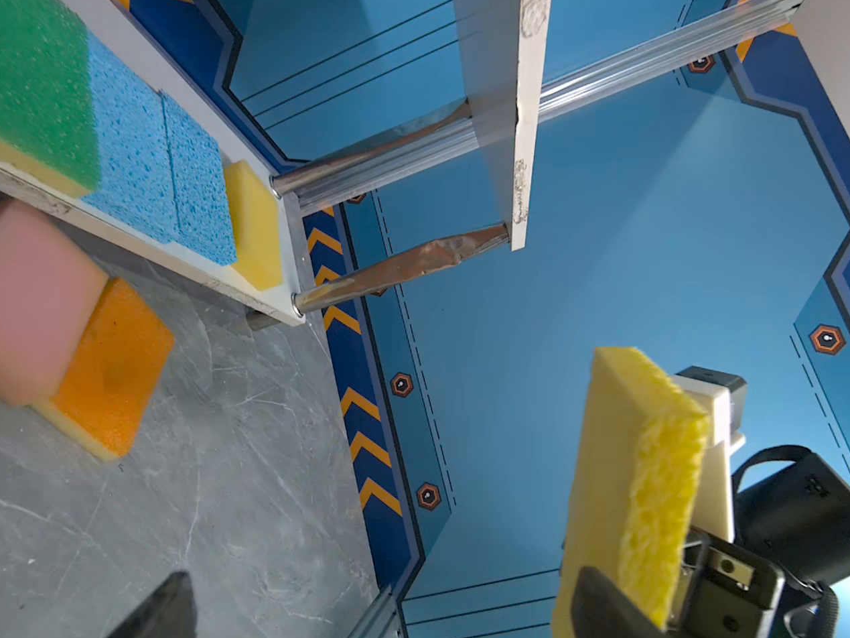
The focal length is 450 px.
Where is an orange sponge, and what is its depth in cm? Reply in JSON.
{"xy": [96, 405], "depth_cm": 30.3}
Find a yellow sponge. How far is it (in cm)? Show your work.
Position in the image: (252, 204)
Edge pixels: (248, 165), (261, 290)
Span in pixels = sqrt((261 - 248)^2 + (290 - 165)^2) = 126 px
Physical span ≈ 12.4 cm
Distance = focal length * physical span / span in pixels = 450 * 12.4 / 126 = 44.3 cm
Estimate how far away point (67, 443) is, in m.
0.297
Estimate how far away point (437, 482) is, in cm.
82.3
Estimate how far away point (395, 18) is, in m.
0.641
